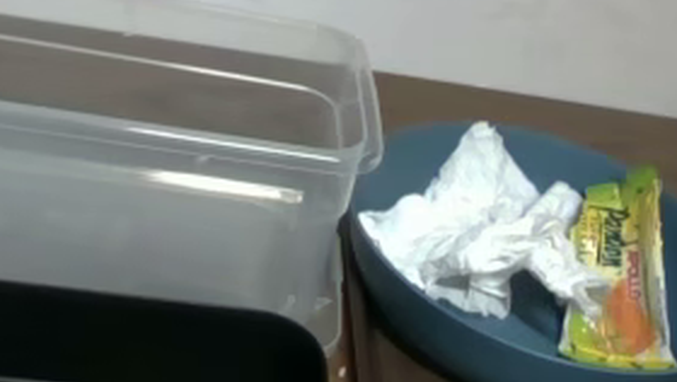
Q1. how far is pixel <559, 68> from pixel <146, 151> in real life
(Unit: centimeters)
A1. 44.8

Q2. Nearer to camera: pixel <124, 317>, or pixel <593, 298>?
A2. pixel <124, 317>

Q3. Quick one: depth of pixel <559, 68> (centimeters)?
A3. 64.7

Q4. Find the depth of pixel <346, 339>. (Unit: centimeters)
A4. 36.5

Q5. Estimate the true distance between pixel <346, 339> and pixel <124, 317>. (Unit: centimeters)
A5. 10.9

